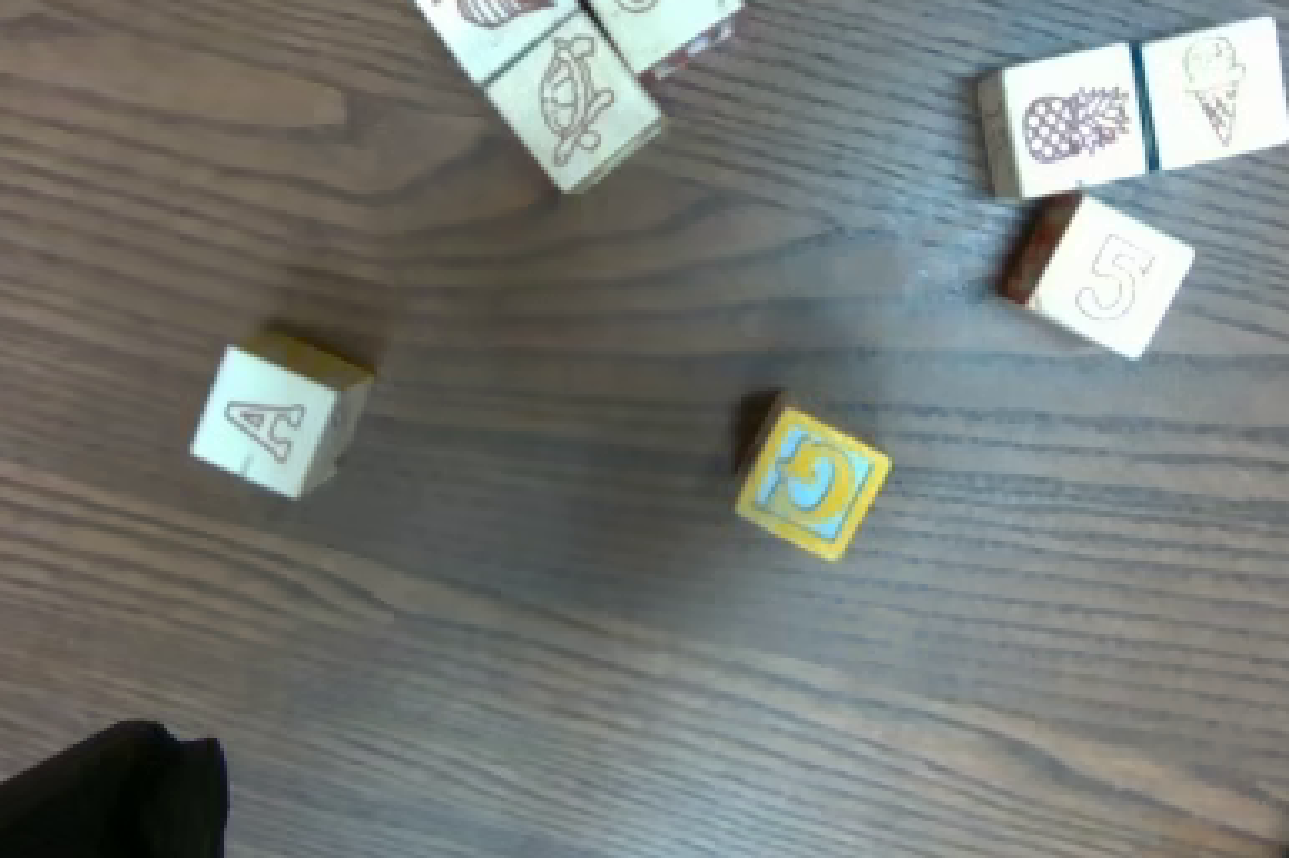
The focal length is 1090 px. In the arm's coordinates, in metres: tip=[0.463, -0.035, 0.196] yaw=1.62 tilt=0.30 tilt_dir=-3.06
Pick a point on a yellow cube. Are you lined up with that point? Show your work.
Yellow cube: pixel (816, 475)
Spot straight below the gripper: (722, 418)
Offset right in the image ≈ 0.024 m
Offset up in the image ≈ -0.009 m
Image right, in the arm's axes = (cos(yaw), sin(yaw)) = (cos(1.62), sin(1.62)) = (-0.049, 0.999)
Image up, in the arm's axes = (-sin(yaw), cos(yaw)) = (-0.999, -0.049)
Move = offset right × image right + offset up × image up = 0.024 × (-0.049, 0.999) + (-0.009) × (-0.999, -0.049) = (0.008, 0.024) m
Goal = tip + move = (0.463, -0.035) + (0.008, 0.024) = (0.471, -0.011) m
Distance to move = √(0.008² + 0.024²) = 0.025 m
Lined up (within 0.02 m)? 0.025 ≥ 0.02, so no
